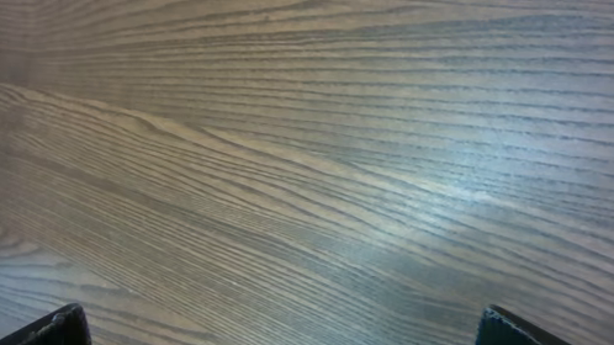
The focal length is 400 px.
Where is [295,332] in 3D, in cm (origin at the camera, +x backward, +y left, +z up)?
(-29.8, 0.9, -12.0)

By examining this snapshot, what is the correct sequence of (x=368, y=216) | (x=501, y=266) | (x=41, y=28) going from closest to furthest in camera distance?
(x=501, y=266)
(x=368, y=216)
(x=41, y=28)

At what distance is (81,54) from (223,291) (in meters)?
0.296

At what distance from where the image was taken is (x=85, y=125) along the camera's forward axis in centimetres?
39.9

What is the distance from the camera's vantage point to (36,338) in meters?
0.072

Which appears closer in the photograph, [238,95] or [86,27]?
[238,95]

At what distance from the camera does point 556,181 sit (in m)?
0.252

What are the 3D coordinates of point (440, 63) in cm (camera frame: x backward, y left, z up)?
(-28.3, -9.2, 7.5)

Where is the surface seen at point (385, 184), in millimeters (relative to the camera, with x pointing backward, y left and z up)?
(-287, -55, -8)

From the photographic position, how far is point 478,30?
10.91 inches

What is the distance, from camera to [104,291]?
0.368 m

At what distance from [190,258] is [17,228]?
0.237 m

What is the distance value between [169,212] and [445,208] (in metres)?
0.229

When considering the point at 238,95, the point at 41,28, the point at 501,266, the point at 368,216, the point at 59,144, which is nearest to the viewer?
the point at 501,266

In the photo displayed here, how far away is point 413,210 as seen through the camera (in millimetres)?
279

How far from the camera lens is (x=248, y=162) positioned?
1.074ft

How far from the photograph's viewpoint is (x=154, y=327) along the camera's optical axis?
1.122 ft

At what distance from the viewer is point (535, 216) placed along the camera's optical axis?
253 millimetres

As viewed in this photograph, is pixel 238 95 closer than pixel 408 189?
No

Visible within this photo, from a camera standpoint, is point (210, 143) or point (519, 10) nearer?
point (519, 10)

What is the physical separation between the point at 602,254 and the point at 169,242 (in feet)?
1.023

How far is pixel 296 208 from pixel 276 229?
0.076 feet

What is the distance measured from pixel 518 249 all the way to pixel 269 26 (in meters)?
0.248
